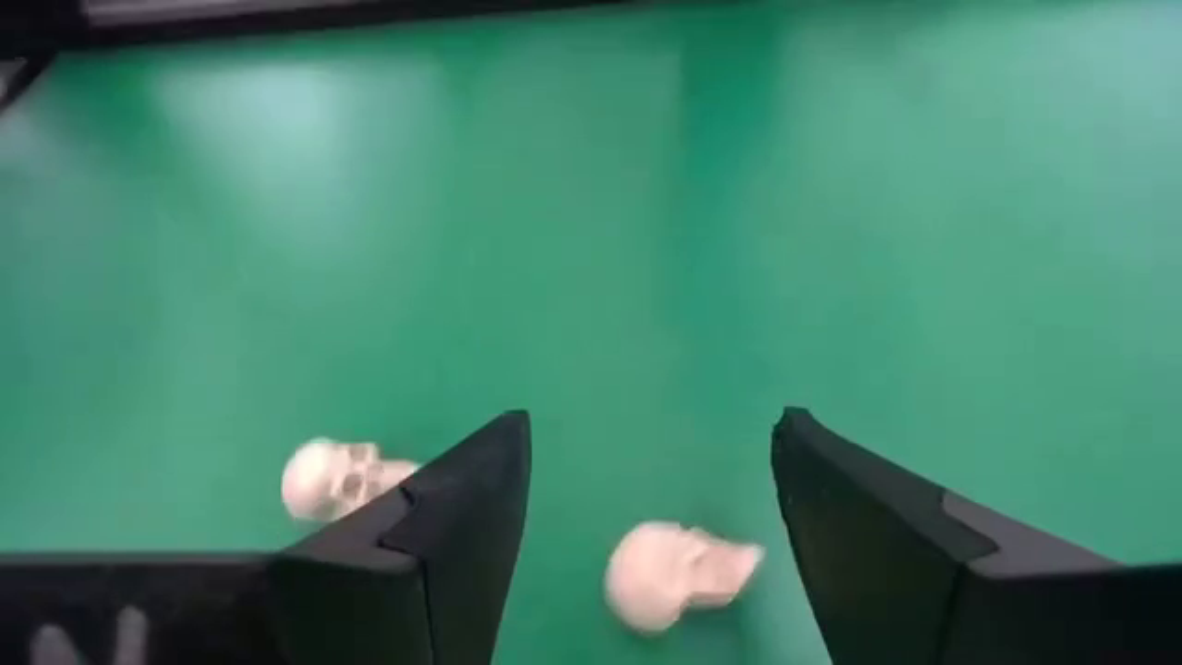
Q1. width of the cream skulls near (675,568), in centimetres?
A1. 2.9 centimetres

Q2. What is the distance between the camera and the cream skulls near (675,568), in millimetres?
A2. 131 millimetres

